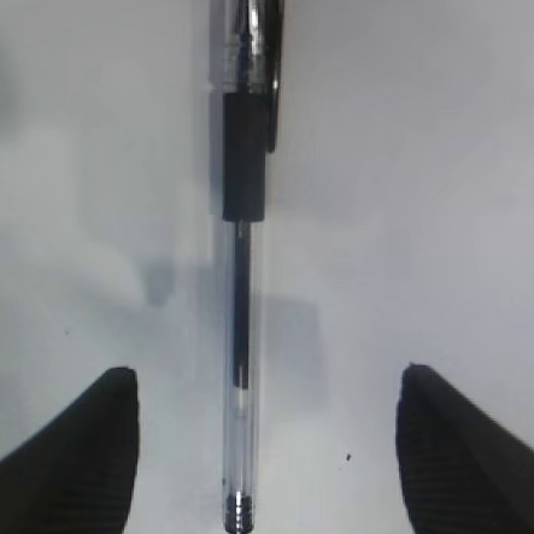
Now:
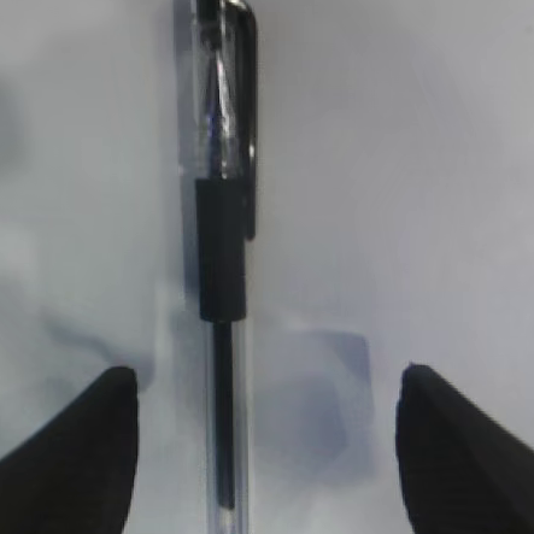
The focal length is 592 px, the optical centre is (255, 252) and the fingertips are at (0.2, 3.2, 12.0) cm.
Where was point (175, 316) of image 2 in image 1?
[199, 214]
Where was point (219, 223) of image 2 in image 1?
[244, 135]
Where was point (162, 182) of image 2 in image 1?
[191, 97]
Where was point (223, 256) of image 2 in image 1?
[246, 167]
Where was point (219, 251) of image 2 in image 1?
[243, 162]
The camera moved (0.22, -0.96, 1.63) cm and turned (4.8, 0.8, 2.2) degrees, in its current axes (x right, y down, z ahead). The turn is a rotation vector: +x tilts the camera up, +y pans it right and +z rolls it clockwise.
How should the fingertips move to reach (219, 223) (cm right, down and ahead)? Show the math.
In image 1: (244, 135)
Lens distortion: small
With the camera's turn undone = (244, 135) rotated by (-4.8, -0.8, -2.2) degrees = (232, 186)
Parallax in y = 186 - 223 = -37 px
Pixels from centre = 186 - 252 = -66 px
Depth = (focal length × move down - pixels from centre × move ahead) / parallax = (592 × (-0.96) - (-66) × 1.63) / (-37) = (-568.32 - (-107.58)) / (-37) = -460.74 / (-37) = 12.5 cm
Right of the camera = (x - centre x) × depth / focal length = (219 - 255) × 12.5 / 592 = -0.8 cm
Down from the camera = (y - centre y) × depth / focal length = (223 - 252) × 12.5 / 592 = -0.6 cm
Offset = (right, down, depth) - fingertips = (-0.8, -0.6, 12.5) - (0.2, 3.2, 12.0) = (-1.0, -3.8, 0.5) cm
Would closing now pinch that exact spot? no
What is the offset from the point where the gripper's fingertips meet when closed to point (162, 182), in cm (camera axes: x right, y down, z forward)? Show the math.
In image 1: (191, 97)
Lens distortion: small
With the camera's turn undone = (191, 97) rotated by (-4.8, -0.8, -2.2) degrees = (179, 151)
Parallax in y = 151 - 182 = -31 px
Pixels from centre = 151 - 252 = -101 px
Depth = (focal length × move down - pixels from centre × move ahead) / parallax = (592 × (-0.96) - (-101) × 1.63) / (-31) = (-568.32 - (-164.63)) / (-31) = -403.69 / (-31) = 13.0 cm
Right of the camera = (x - centre x) × depth / focal length = (162 - 255) × 13.0 / 592 = -2.0 cm
Down from the camera = (y - centre y) × depth / focal length = (182 - 252) × 13.0 / 592 = -1.5 cm
Offset = (right, down, depth) - fingertips = (-2.0, -1.5, 13.0) - (0.2, 3.2, 12.0) = (-2.2, -4.7, 1.0) cm
Would closing now pinch that exact spot? no
